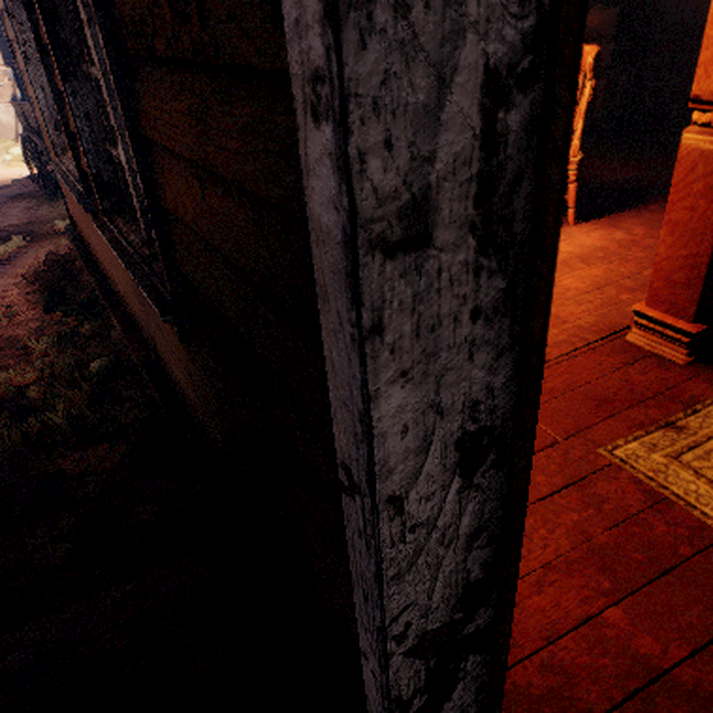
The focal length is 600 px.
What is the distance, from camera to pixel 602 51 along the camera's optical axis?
7.19 meters

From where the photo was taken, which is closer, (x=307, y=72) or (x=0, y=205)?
(x=307, y=72)

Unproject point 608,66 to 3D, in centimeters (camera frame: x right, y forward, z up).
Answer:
(278, 727, 319)

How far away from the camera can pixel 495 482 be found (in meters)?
0.99

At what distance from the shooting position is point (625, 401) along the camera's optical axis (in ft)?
9.92

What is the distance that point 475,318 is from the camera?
808 mm

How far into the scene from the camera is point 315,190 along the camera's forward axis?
684 mm

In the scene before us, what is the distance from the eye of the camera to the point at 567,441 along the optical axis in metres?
2.80

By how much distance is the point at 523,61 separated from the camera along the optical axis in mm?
684

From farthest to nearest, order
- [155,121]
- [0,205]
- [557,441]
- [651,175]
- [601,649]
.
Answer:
[0,205] → [651,175] → [557,441] → [601,649] → [155,121]

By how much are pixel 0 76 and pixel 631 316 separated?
19497mm

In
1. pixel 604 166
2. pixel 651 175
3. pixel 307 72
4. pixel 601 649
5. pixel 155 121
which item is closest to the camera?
pixel 307 72

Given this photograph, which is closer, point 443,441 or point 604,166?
point 443,441

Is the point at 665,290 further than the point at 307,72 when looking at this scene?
Yes

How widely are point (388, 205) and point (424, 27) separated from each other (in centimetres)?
16

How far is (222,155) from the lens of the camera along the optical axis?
128cm

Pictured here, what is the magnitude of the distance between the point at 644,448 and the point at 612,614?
0.90 m

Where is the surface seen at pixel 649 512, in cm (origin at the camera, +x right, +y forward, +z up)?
(114, 239, -62)

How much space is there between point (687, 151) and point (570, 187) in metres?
2.01

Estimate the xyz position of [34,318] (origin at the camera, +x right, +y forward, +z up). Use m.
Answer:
(-3.78, 6.87, 0.43)

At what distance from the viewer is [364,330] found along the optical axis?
721 mm

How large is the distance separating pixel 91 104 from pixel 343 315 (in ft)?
9.32

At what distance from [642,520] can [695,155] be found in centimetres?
170
